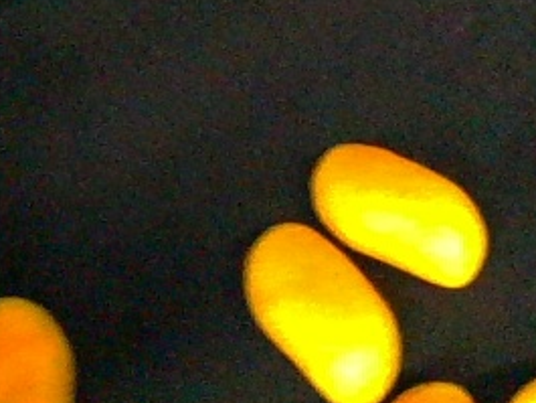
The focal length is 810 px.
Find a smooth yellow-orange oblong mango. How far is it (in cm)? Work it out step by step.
Location: (322, 312)
Edge pixels: (257, 242), (391, 388)
Size in the image = sqrt((391 - 257)^2 + (388 - 242)^2) = 198 px
Actual size: about 11.4 cm
Distance = focal length * actual size / size in the image = 810 * 11.4 / 198 = 46.6 cm
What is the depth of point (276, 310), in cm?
46.3
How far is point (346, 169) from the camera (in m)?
0.501
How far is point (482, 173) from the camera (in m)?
0.512
